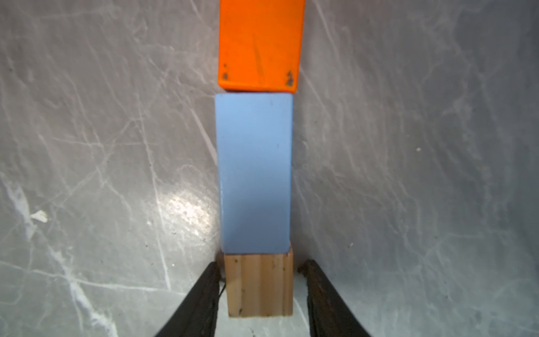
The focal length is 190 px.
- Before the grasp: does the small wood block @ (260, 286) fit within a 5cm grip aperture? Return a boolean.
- True
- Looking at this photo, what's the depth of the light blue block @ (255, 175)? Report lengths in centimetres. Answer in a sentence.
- Along the camera's viewing axis, the light blue block @ (255, 175) is 7.3cm out.
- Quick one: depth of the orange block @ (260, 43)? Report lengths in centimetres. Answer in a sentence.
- The orange block @ (260, 43) appears at a camera distance of 6.6cm.
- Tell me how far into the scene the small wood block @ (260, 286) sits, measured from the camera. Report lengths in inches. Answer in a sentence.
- Along the camera's viewing axis, the small wood block @ (260, 286) is 3.2in out.
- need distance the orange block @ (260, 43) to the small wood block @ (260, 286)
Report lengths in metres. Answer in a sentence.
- The vector from the orange block @ (260, 43) to the small wood block @ (260, 286) has a length of 0.090m.
